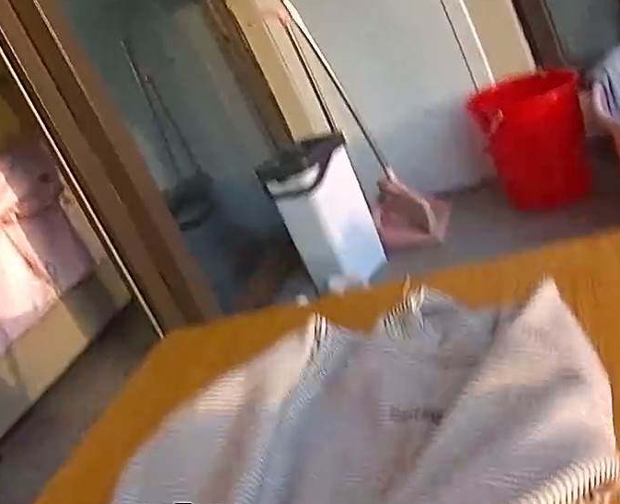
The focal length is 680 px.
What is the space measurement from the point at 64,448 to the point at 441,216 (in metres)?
1.209

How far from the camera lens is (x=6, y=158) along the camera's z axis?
5.767 ft

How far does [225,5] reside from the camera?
2070 mm

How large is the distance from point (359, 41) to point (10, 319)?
130.2cm

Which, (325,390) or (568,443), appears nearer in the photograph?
(568,443)

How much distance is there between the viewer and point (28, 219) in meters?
1.828

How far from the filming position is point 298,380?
0.426m

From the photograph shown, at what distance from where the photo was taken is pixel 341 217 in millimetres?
1774

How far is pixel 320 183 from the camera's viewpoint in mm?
1711

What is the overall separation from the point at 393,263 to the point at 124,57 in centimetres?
103.3

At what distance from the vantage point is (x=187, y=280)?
5.111 ft

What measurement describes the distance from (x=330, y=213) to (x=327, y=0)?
0.713 metres

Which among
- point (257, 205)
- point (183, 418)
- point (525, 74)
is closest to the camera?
point (183, 418)

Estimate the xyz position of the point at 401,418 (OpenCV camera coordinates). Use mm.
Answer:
(53, 92, 378)

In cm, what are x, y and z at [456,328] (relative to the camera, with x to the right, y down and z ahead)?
(9.3, 4.6, 42.5)

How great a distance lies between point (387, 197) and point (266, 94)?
0.505m

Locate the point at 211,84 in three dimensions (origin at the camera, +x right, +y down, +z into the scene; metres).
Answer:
(-0.297, -0.534, 2.107)

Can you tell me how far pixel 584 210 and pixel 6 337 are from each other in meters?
1.575

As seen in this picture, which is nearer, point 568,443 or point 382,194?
point 568,443

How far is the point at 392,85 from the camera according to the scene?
206.3cm

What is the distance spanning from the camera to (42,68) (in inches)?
54.06

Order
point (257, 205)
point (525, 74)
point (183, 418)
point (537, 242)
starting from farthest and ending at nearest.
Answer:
point (257, 205) > point (525, 74) > point (537, 242) > point (183, 418)

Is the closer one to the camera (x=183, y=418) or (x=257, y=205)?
(x=183, y=418)
